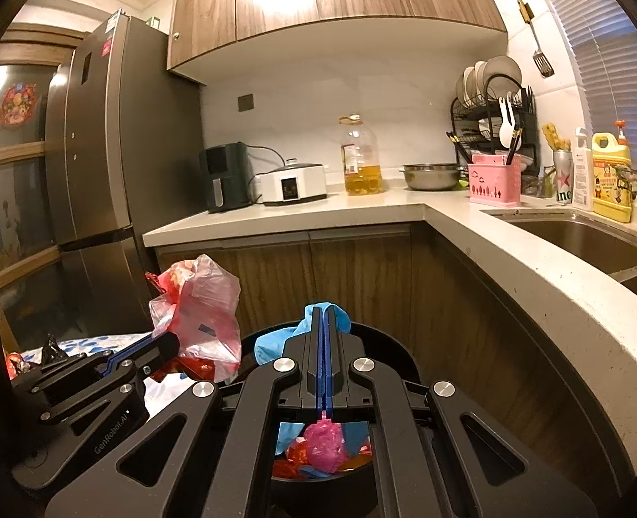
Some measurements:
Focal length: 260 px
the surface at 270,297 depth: 84 cm
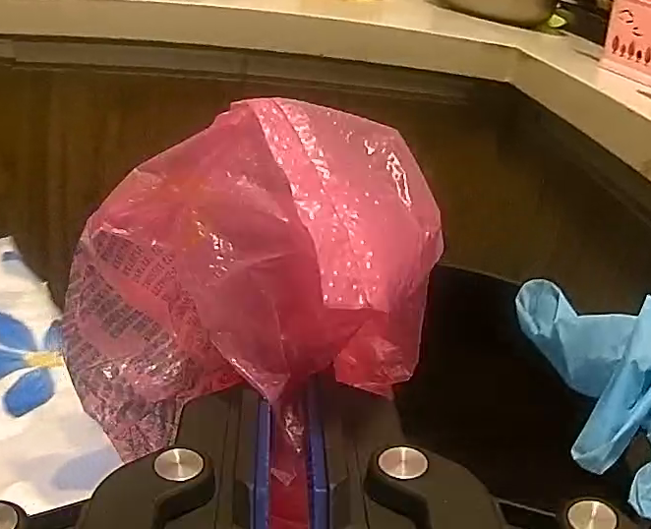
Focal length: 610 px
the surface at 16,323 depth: 38 cm
